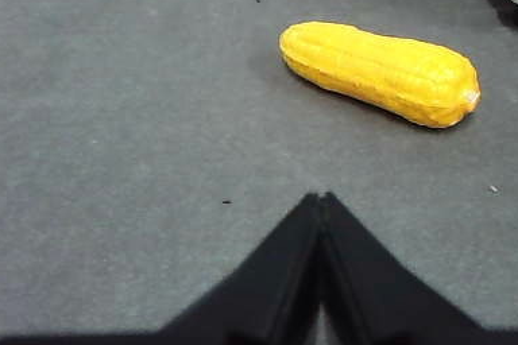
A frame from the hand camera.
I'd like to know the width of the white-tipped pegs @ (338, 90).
No white-tipped pegs in this image

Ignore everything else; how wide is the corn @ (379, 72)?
Roughly 4.1 centimetres

